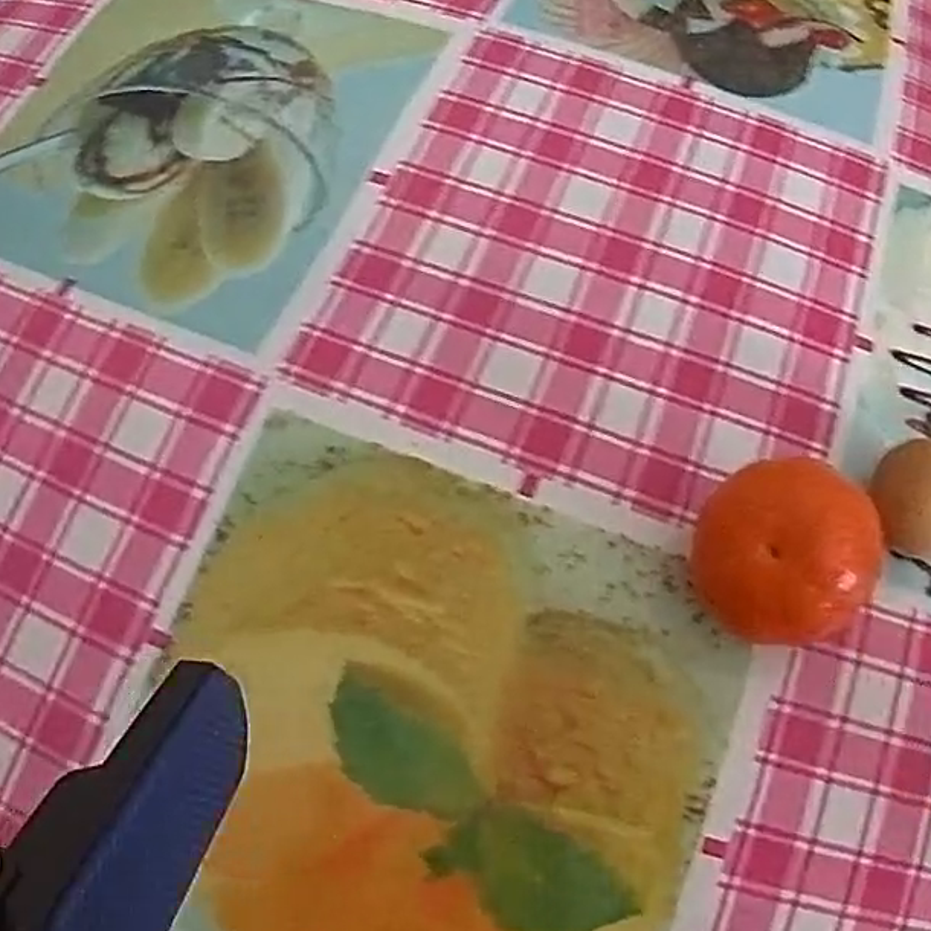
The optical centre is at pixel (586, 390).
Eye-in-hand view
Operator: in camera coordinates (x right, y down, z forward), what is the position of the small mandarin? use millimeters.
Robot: (37, 25, 168)
